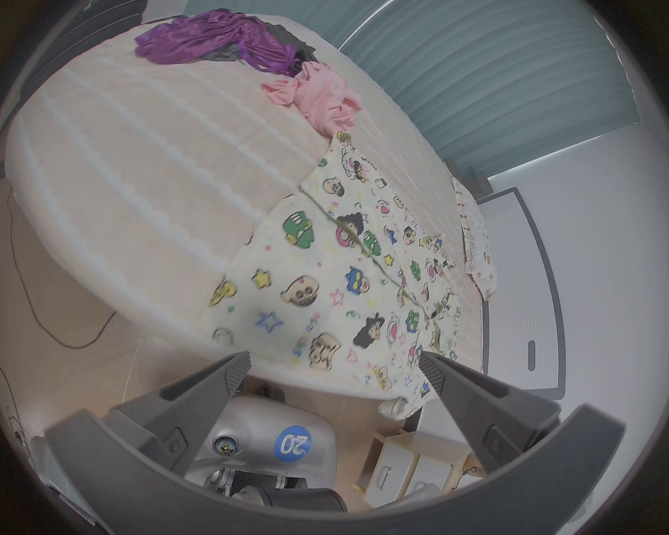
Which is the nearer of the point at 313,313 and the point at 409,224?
the point at 313,313

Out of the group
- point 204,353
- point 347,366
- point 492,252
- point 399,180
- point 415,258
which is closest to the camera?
point 204,353

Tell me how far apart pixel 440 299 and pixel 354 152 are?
1.459ft

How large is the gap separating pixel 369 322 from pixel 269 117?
394 mm

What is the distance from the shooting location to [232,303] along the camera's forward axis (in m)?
0.171

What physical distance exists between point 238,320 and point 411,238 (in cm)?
41.1

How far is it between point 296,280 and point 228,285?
8.0 centimetres

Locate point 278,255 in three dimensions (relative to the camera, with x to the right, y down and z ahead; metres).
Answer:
(-0.065, -0.015, 0.212)

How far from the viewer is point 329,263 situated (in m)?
0.255

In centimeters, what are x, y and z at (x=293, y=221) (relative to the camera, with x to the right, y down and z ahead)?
(-5.1, -5.9, 22.8)

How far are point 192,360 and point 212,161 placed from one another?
23.6 cm

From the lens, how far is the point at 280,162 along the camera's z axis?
251 millimetres

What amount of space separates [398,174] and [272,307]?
51.7 cm

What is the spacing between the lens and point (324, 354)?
0.216 meters

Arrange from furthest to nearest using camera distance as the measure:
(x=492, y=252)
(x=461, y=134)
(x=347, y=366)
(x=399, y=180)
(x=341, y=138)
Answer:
(x=461, y=134) → (x=492, y=252) → (x=399, y=180) → (x=341, y=138) → (x=347, y=366)

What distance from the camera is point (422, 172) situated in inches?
25.89

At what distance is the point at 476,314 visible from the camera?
0.736 metres

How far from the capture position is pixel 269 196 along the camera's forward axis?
227 millimetres

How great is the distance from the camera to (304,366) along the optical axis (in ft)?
0.643

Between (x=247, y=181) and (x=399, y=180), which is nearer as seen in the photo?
(x=247, y=181)

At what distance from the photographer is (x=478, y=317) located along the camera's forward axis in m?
0.769

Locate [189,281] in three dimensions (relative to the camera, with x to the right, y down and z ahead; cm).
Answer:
(-14.3, 1.5, 15.1)
